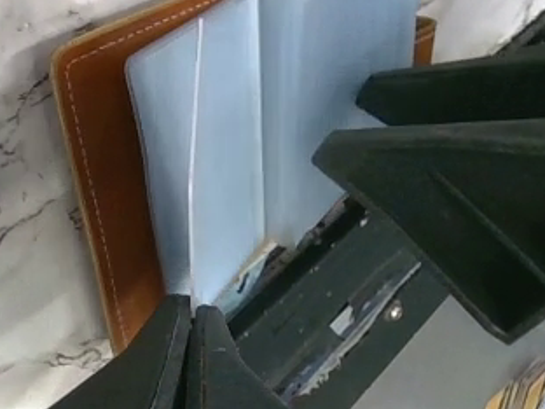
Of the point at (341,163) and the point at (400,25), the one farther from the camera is the point at (400,25).
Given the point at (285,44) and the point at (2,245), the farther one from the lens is the point at (285,44).
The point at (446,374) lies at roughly 49.9 centimetres from the camera.
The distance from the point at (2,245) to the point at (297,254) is 15.8 centimetres.
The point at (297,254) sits 30.7 centimetres from the camera.
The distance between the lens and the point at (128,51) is 16.7 centimetres.
